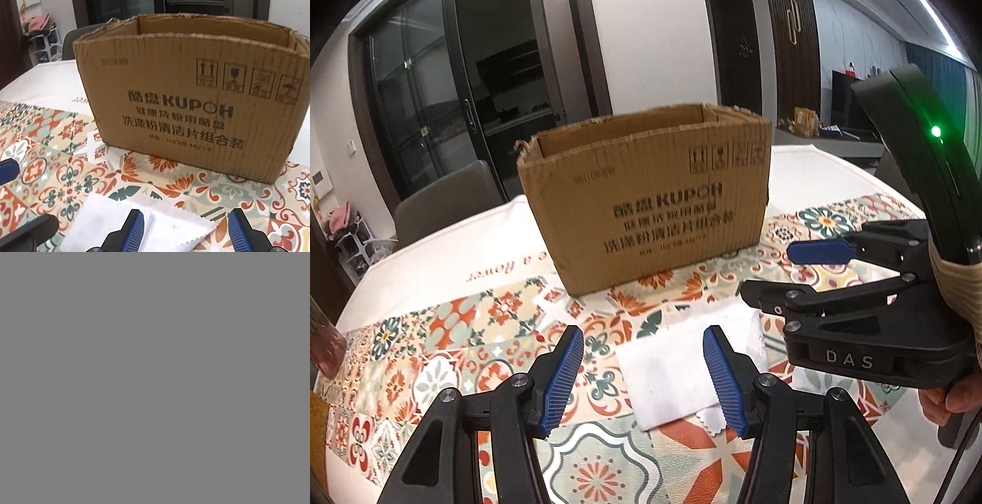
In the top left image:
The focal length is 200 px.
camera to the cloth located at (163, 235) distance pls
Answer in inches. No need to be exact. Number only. 7
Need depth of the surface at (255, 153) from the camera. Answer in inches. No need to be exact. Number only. 7
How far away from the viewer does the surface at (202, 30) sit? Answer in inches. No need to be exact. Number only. 10
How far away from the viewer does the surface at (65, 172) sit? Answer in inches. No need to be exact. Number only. 10
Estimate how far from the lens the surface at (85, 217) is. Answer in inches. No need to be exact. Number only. 7
